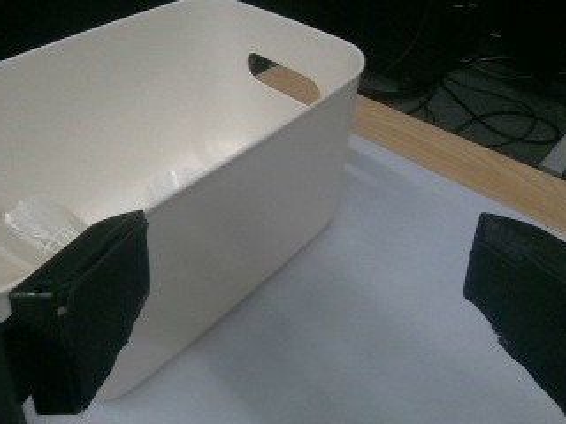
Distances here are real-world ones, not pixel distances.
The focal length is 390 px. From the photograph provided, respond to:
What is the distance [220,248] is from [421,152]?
0.990ft

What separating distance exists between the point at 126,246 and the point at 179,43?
295 mm

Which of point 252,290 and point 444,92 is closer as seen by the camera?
point 252,290

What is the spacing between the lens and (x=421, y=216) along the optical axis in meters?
0.34

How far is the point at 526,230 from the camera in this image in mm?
81

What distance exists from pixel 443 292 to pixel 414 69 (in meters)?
1.37

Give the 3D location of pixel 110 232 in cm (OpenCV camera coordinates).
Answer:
(-3.5, 0.4, 7.7)

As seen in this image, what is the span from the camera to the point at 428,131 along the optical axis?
0.46 metres

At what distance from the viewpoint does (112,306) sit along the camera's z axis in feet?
0.24

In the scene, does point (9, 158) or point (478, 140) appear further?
point (478, 140)

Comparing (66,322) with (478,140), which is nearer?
(66,322)

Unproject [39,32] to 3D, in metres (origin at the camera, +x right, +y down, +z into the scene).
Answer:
(-0.514, -0.379, 0.786)

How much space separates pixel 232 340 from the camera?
270 millimetres

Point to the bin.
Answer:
(248,140)

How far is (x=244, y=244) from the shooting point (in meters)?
0.23

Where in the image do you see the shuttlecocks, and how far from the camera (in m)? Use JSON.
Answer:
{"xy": [39, 227], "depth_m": 0.274}

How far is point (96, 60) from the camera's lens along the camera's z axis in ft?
0.93

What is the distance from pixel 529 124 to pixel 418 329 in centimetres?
146.8

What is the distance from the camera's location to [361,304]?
288mm
